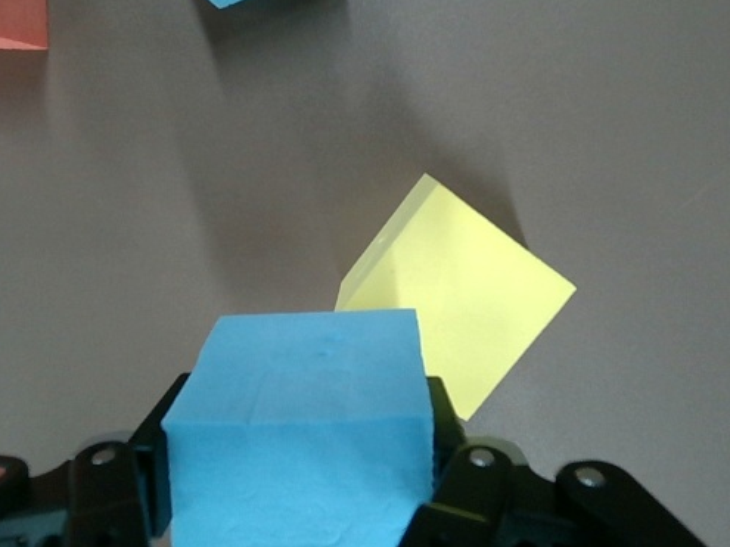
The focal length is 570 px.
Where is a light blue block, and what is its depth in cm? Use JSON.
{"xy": [300, 422], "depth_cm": 12.0}
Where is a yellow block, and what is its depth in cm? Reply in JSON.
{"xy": [482, 297], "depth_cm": 19.8}
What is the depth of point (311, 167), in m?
0.255
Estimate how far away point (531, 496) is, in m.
0.106
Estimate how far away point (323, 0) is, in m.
0.246
